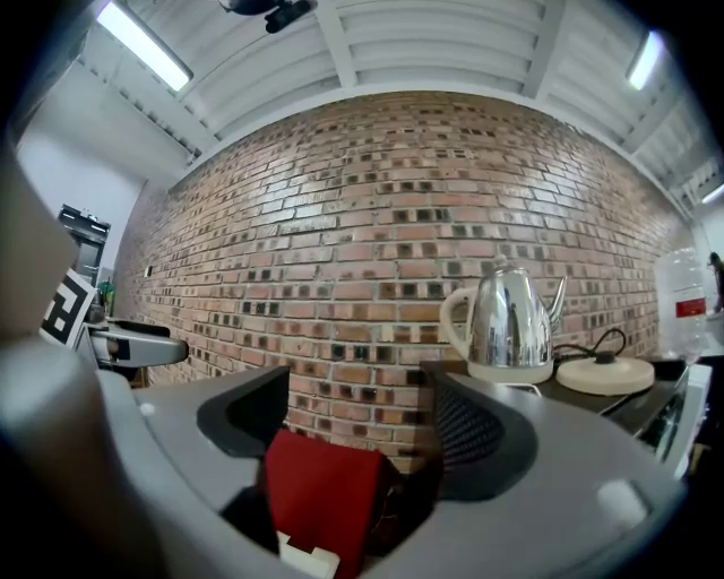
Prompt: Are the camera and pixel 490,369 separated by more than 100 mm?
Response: Yep.

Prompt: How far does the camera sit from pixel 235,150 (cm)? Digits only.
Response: 91.9

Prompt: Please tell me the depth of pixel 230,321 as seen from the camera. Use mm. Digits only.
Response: 595

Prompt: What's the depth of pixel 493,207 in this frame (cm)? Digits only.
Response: 47.3

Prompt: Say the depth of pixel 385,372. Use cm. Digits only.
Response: 45.0

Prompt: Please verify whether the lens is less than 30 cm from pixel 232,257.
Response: Nope.

